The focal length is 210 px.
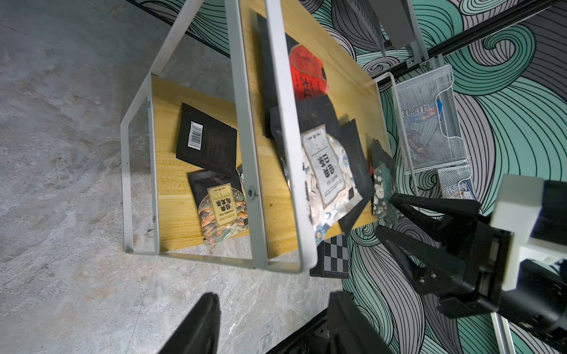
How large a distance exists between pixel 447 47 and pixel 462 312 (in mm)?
768

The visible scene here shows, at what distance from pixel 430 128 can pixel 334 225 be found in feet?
2.177

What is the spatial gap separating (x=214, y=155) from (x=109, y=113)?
0.215 metres

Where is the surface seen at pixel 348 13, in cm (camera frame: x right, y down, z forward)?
(16.3, -39.0, 56.0)

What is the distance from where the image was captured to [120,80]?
0.371 meters

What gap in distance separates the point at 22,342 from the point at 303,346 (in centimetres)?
55.0

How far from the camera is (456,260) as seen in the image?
0.697 ft

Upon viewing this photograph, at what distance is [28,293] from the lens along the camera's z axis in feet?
0.818

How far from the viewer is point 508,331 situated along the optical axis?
1.938 feet

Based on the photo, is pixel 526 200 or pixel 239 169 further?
pixel 239 169

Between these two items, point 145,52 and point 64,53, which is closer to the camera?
point 64,53

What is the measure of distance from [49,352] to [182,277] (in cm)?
17.4

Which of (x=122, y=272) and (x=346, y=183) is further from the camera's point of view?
(x=122, y=272)

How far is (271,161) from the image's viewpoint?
12.8 centimetres

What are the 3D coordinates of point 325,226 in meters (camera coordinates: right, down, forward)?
(0.029, 0.033, 0.153)

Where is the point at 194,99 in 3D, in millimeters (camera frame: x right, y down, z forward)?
(-123, -99, 293)

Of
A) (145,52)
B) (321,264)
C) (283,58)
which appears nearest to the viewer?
(283,58)

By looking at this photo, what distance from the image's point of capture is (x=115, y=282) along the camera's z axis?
0.314m

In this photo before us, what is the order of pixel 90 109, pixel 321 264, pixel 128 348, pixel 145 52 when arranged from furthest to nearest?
pixel 321 264
pixel 145 52
pixel 90 109
pixel 128 348

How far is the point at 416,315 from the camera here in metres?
0.725

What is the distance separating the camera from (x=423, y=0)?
1.811 ft

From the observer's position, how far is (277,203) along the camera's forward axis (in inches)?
4.97

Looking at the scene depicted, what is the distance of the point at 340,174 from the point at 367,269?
0.790m
